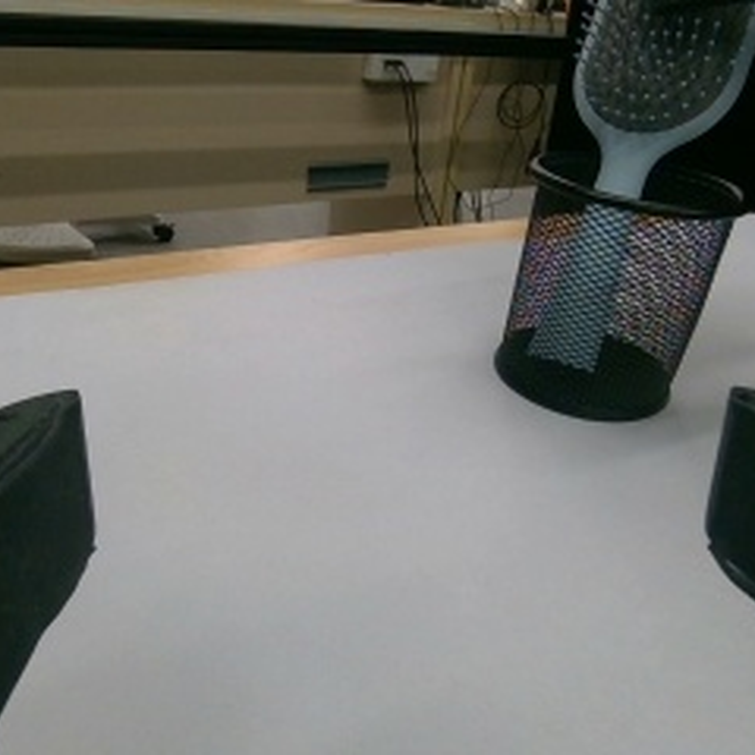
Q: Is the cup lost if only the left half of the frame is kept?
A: Yes.
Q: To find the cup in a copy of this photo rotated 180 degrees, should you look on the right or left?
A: Left.
